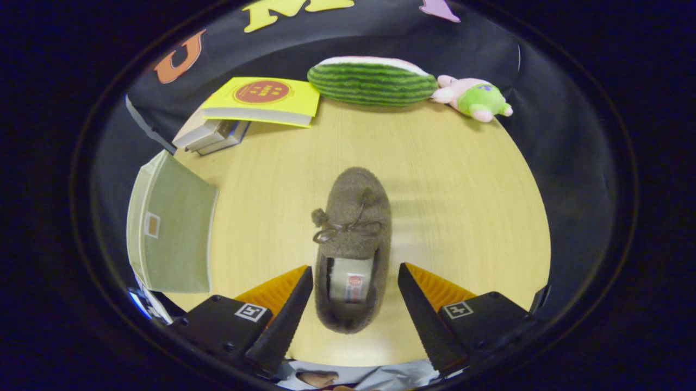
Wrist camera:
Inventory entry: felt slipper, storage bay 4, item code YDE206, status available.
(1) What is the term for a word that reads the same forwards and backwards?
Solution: Such a word is called a palindrome.
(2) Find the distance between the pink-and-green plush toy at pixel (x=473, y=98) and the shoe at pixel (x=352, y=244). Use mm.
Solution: It's about 406 mm.
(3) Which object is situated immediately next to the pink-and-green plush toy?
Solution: A green striped object resembling a watermelon is next to the pink-and-green plush toy.
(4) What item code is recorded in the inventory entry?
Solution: The item code is YDE206.
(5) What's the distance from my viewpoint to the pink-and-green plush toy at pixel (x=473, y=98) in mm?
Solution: The pink-and-green plush toy at pixel (x=473, y=98) sits about 243 mm away.
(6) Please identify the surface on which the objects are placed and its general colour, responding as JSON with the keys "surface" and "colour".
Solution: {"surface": "wooden table", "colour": "light brown"}
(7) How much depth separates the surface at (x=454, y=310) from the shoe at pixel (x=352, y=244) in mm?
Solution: 105 mm.
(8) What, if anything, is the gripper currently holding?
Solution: The gripper is not holding anything; its jaws are open.
